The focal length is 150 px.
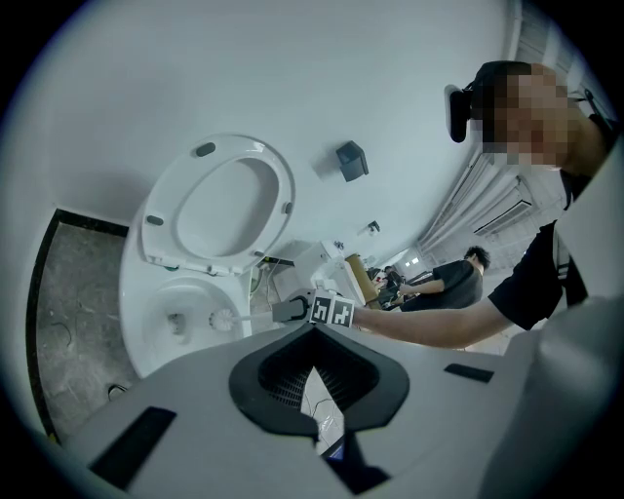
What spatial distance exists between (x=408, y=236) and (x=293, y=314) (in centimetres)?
414.9

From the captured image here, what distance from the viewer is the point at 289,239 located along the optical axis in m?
1.253

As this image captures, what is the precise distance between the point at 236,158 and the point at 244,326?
510 mm

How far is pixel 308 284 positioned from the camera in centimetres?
122.4

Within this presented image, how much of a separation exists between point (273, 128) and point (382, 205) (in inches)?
52.60

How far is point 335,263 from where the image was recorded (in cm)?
137.8

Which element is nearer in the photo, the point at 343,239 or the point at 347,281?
the point at 343,239

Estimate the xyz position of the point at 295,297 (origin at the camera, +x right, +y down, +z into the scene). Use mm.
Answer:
(-42, 138, 383)

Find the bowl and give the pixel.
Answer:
(147, 323)

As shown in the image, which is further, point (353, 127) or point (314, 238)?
point (314, 238)

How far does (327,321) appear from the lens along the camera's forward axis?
26.6 cm

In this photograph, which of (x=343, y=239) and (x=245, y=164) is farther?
(x=343, y=239)

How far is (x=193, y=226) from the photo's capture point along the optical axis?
1.055 ft

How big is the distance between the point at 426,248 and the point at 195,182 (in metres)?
6.562

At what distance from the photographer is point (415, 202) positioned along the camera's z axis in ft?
5.760

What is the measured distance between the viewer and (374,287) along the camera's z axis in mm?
2550

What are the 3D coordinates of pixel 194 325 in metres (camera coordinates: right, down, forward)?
(-0.457, 0.307, 0.446)

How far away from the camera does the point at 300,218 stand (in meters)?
1.089
